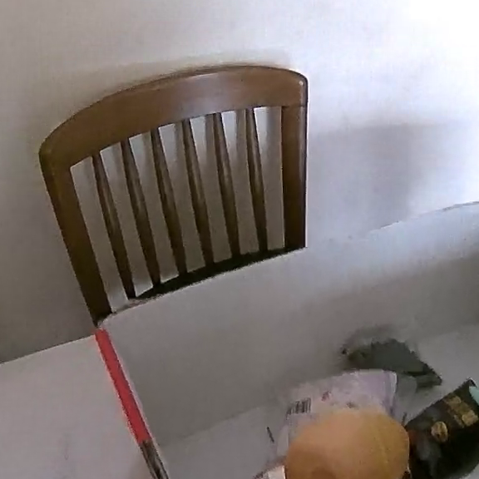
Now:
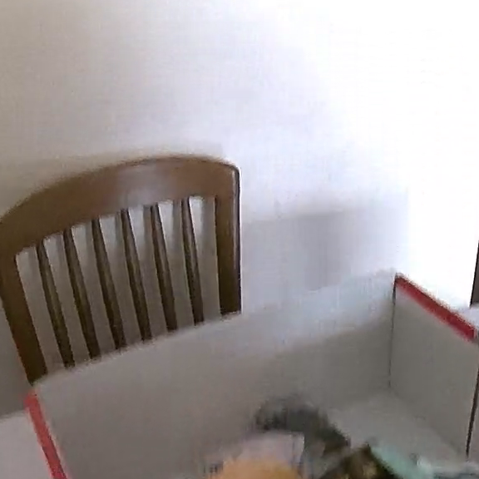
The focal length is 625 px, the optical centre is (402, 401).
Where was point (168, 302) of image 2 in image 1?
[230, 214]
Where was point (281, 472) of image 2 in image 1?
[382, 422]
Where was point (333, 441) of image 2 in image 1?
[424, 379]
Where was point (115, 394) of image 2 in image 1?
[194, 328]
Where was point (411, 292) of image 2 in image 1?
out of view
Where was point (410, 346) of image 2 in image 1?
out of view
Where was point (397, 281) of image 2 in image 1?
out of view
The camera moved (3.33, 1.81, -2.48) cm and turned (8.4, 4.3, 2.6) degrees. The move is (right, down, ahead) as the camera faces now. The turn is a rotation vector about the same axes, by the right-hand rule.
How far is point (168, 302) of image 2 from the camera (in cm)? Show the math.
Same point in image 1: (230, 214)
Lens distortion: too large to triangulate
Depth by eye ≈ 108.9 cm
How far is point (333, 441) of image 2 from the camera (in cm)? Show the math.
Same point in image 1: (424, 379)
Lens distortion: small
Without the rotation = (424, 379) rotated by (-8.4, -4.3, -2.6) degrees = (378, 471)
Shift in x = 378 − 333 = 45 px
Pixels from centre = 378 − 402 = -24 px
Depth = (focal length × move right − pixels from centre × move ahead) / shift = (625 × 3.33 − (-24) × (-2.48)) / 45 = (2081.25 − 59.52) / 45 = 2021.73 / 45 = 44.9 cm
